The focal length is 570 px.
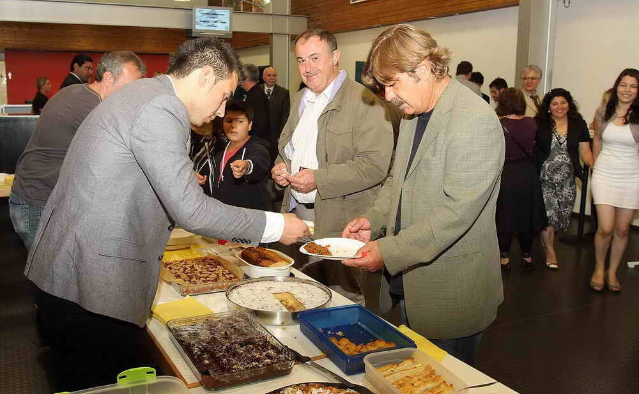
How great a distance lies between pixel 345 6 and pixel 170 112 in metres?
8.92

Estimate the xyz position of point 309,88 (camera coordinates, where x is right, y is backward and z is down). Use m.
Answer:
(-0.05, -2.92, -0.56)

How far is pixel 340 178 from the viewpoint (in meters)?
2.67

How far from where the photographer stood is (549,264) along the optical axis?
5.03 metres

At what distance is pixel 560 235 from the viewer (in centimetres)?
620

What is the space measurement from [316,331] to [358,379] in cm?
23

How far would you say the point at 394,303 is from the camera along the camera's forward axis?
2.16 meters

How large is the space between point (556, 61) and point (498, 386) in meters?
6.06

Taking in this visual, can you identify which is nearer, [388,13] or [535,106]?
[535,106]

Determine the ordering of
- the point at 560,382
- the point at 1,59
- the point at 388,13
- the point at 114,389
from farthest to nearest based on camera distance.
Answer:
1. the point at 1,59
2. the point at 388,13
3. the point at 560,382
4. the point at 114,389

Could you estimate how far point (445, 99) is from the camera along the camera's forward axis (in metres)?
1.82

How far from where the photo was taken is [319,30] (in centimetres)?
291

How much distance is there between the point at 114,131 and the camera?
1536 mm

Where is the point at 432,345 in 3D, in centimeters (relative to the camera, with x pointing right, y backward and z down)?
(33, -168, 44)

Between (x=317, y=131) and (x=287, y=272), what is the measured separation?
86 centimetres

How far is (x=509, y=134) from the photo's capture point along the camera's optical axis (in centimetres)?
474

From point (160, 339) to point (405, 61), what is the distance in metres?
1.13

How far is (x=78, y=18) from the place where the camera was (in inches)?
333

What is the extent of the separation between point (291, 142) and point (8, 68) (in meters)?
10.7

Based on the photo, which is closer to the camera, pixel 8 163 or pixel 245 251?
pixel 245 251

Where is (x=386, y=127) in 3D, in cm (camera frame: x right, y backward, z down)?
(32, -277, -34)

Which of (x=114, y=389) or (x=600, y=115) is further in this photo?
(x=600, y=115)

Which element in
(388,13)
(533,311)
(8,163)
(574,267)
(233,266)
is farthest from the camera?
(388,13)
